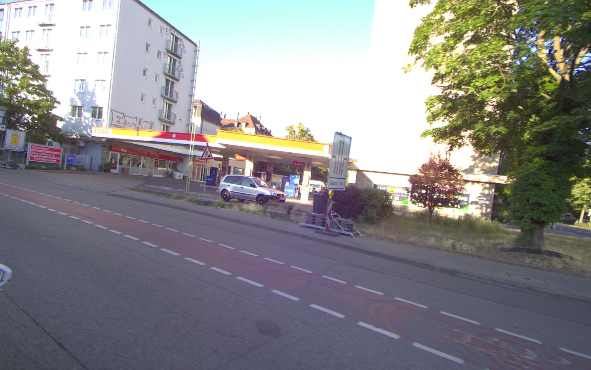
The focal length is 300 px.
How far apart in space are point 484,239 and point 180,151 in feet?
123

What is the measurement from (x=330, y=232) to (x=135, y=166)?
31.8 meters

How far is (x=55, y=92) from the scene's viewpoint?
34.3 m

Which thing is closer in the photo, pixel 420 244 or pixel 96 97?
pixel 420 244

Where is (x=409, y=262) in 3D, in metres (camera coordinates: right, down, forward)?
(3.04, 1.79, 8.21)

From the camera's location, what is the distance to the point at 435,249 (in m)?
9.83

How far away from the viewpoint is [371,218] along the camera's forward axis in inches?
522

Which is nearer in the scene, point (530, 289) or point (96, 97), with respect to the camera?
point (530, 289)

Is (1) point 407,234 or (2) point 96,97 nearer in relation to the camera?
(1) point 407,234

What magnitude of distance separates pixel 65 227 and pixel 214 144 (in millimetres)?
19265

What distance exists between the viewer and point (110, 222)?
8.33 meters

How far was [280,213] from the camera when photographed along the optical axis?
13.4 meters

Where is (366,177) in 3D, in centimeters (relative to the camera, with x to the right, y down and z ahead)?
(712, -154, 3112)

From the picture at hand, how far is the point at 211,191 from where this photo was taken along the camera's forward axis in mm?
26670

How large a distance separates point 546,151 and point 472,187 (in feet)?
65.7

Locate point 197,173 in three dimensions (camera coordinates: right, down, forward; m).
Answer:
(-14.53, -2.83, 44.34)

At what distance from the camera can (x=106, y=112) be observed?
31.6 metres

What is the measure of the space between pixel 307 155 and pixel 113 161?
2277 cm

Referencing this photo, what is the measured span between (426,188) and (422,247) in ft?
22.3

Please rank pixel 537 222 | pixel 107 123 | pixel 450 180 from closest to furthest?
pixel 537 222 → pixel 450 180 → pixel 107 123

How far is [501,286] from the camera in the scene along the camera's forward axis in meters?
7.06

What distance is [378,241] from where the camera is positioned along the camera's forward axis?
10378 mm

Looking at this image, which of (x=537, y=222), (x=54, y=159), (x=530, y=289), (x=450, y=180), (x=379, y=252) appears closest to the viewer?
(x=530, y=289)
